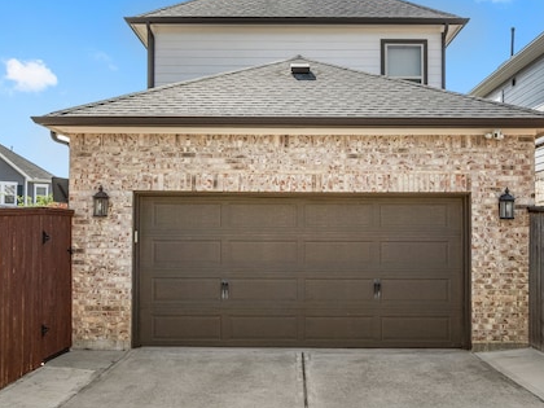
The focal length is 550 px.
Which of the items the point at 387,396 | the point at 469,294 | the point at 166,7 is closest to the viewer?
the point at 387,396

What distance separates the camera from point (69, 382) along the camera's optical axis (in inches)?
249

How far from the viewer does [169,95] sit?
8.61 metres

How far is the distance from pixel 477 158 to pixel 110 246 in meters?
5.41

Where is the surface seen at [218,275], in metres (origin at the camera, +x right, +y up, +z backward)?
(-0.78, -1.04, -7.97)

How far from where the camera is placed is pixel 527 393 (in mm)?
5850

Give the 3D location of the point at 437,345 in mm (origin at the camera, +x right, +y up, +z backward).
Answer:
(2400, -2051, -7857)

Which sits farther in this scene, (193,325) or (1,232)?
(193,325)

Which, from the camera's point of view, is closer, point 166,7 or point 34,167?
point 166,7

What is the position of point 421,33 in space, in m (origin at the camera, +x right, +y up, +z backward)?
(3.30, 3.76, -12.17)

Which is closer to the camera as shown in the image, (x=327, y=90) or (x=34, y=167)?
(x=327, y=90)

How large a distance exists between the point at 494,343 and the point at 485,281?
0.90 m

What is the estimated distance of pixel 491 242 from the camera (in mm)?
7764

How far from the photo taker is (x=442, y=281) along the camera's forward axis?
7885mm

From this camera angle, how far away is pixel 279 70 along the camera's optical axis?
9872mm

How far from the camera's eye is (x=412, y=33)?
39.9 ft

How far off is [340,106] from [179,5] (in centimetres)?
672

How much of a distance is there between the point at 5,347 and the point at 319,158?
464 cm

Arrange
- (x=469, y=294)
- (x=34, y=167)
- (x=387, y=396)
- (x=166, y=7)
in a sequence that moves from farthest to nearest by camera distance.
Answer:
1. (x=34, y=167)
2. (x=166, y=7)
3. (x=469, y=294)
4. (x=387, y=396)

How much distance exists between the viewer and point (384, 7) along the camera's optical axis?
12634mm

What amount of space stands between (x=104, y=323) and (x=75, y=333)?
0.44m

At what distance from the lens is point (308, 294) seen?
7924mm

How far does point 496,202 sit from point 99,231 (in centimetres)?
572
